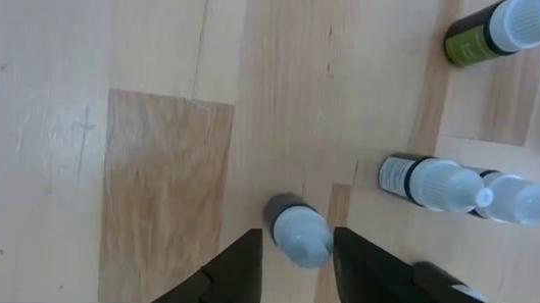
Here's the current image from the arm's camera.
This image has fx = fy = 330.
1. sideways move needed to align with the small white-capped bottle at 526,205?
Right by 7.2 cm.
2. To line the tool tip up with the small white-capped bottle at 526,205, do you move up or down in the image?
Up.
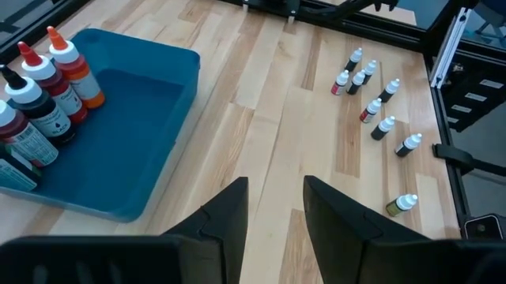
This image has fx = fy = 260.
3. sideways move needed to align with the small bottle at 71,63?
Left by 23.9 cm.
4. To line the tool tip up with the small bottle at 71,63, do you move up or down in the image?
Up.
